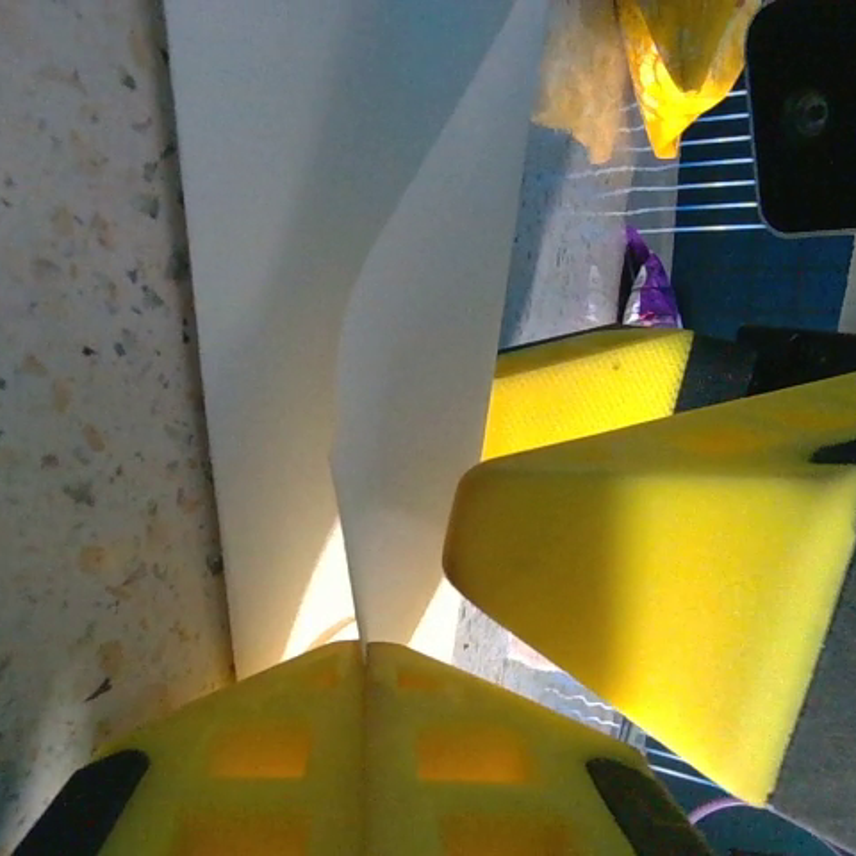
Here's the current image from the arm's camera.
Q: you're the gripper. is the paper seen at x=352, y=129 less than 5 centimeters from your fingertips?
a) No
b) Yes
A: a) No
